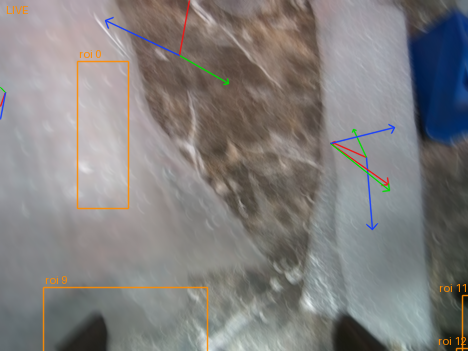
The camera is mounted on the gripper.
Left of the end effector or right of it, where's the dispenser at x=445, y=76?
Right!

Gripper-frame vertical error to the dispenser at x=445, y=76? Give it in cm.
Go 6.2 centimeters up.

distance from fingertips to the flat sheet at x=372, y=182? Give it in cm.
roughly 27.5 centimeters

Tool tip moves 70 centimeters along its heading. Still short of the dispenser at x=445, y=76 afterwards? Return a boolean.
False

